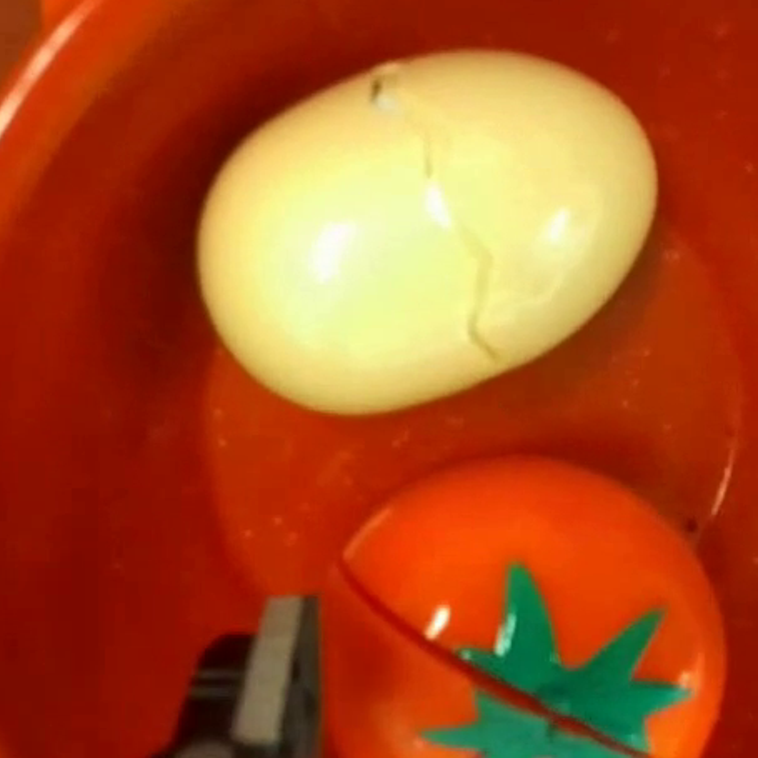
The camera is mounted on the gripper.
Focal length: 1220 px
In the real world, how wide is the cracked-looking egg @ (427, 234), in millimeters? Around 43 millimeters across.
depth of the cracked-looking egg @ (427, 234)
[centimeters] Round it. 15 centimeters.
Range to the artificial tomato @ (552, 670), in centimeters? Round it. 17 centimeters from the camera.
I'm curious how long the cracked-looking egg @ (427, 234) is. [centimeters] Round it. Looks like 6 centimeters.
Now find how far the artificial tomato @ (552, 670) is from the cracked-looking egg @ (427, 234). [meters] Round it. I'd say 0.06 meters.
